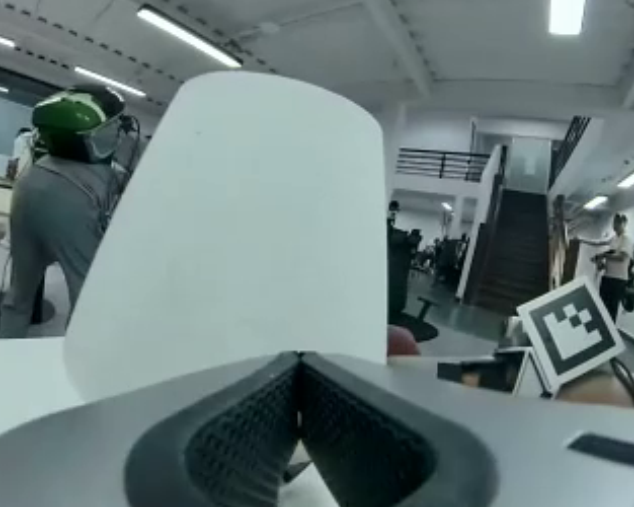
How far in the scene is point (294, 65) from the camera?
3.372m

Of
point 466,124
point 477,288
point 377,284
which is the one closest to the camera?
point 377,284

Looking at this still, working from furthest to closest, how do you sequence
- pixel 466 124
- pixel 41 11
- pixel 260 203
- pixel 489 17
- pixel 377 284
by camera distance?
1. pixel 466 124
2. pixel 41 11
3. pixel 489 17
4. pixel 377 284
5. pixel 260 203

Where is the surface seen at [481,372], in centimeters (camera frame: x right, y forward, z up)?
(13.0, 22.8, -9.7)

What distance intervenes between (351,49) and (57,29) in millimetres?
4080

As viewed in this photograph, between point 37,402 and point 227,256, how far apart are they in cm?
45.0

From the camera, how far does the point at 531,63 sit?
2.208 meters

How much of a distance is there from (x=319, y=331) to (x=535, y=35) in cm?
304.0

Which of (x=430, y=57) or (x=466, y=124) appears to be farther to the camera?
(x=466, y=124)

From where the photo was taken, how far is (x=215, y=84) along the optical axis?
13.1 cm

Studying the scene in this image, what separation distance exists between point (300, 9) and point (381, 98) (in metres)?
1.508

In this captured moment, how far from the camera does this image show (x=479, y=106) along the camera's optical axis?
2846 millimetres

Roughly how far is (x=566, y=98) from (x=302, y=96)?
359.5cm

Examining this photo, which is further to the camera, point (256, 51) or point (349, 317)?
point (256, 51)

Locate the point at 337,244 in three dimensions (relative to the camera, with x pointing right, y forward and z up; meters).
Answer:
(0.009, 0.139, 0.004)

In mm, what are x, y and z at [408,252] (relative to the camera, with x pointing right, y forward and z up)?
(769, 2550, -1)

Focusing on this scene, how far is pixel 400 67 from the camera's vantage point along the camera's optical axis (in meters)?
2.965

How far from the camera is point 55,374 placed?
1.248 ft

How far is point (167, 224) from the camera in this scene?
121 millimetres

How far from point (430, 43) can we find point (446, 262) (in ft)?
16.895

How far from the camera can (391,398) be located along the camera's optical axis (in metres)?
0.085

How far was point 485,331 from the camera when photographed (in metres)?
3.228

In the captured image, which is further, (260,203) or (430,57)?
(430,57)
